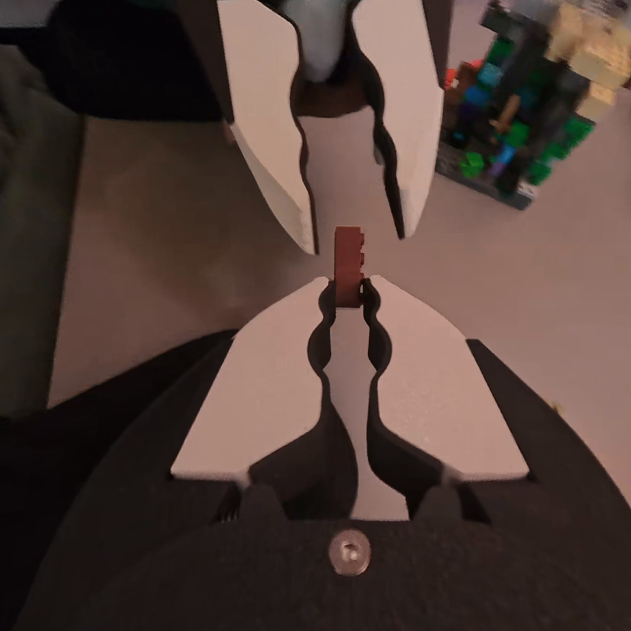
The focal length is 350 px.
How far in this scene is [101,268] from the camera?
0.222 metres

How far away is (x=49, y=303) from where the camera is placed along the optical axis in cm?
20.7

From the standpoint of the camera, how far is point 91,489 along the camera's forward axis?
6.6 centimetres

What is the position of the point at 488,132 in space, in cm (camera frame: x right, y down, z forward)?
(15.4, -16.3, 29.1)

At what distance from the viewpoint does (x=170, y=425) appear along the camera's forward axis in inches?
2.99

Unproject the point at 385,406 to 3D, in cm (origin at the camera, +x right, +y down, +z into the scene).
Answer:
(1.6, 1.9, 7.5)

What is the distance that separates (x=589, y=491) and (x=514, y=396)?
2.2 cm

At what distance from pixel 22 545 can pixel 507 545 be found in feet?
0.616

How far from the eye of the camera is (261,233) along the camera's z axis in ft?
0.793

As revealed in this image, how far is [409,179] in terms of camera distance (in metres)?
0.129

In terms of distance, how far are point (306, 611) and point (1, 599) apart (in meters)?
0.171

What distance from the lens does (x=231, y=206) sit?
24.7 cm

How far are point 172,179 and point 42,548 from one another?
0.688 ft

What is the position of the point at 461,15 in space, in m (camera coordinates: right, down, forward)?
(0.165, -0.337, 0.368)

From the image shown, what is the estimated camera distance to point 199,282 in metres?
0.225

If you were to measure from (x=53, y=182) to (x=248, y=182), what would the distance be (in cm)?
11.4

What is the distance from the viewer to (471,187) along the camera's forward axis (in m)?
0.275
